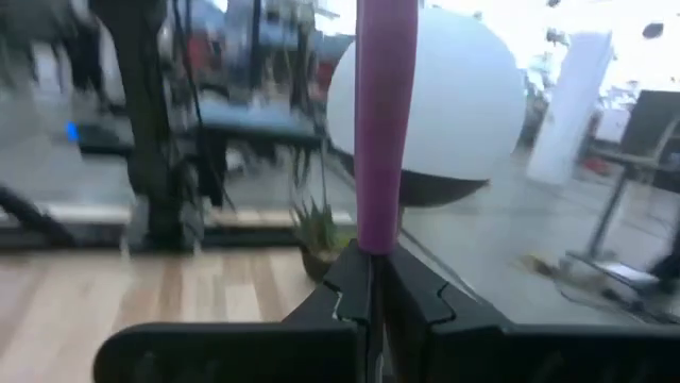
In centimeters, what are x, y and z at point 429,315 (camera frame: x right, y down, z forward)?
(1.6, 2.2, 6.1)

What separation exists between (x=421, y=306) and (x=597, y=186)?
4.090 metres

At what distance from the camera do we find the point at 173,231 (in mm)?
575

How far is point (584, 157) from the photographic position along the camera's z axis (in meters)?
3.401

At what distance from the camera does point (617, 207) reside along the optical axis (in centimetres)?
286.5

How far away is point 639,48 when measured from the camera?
9.846 feet

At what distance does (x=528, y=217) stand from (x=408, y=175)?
4242mm

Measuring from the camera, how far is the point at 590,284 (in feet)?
9.011

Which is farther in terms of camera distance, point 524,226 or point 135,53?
point 524,226

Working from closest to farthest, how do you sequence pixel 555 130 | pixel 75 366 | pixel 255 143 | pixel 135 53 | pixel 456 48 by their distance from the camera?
pixel 456 48, pixel 75 366, pixel 135 53, pixel 255 143, pixel 555 130

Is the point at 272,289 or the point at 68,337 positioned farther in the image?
the point at 272,289

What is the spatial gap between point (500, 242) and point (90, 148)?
333.9cm

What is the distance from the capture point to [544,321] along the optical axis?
2.185 m

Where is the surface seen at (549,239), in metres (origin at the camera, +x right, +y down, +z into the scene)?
(2.116, 0.473, 3.482)

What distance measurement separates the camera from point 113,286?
1.554ft

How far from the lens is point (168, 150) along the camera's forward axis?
514 mm

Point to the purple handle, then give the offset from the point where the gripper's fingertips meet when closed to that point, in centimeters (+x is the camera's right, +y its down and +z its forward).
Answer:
(374, 230), offset (-0.2, -0.9, -2.1)

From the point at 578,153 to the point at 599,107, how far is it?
0.461 m
